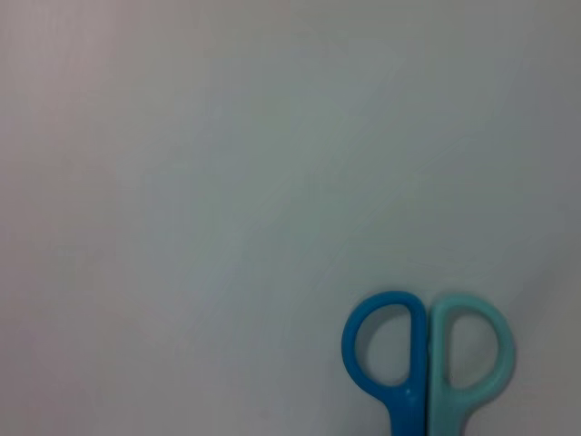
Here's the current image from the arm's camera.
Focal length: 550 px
Prompt: Report the depth value at the spot at (345,245). In centimeters, please.
Response: It's 18.2 cm away.

Prompt: Say the depth of the scissors at (424,359). In centimeters, please.
Response: 17.4 cm or so.

Prompt: I'd like the distance from the camera to the spot at (390,361). In centimeters, please.
Response: It's 18.0 cm away.

Prompt: Give the depth of the spot at (358,62) relative to the camera. In centimeters, please.
Response: Estimated at 18.2 cm.

Prompt: quick q: the spot at (117,360) under 9 cm from the cam?
Response: no

Prompt: Camera-to-spot at (73,288) range in centimeters?
Response: 18.9 cm from the camera.

Prompt: What's the range from the camera to the spot at (154,302) in centimeters?
Response: The depth is 18.6 cm.

Prompt: distance camera the spot at (511,284)
In centimeters, please.
Response: Depth: 17.8 cm.

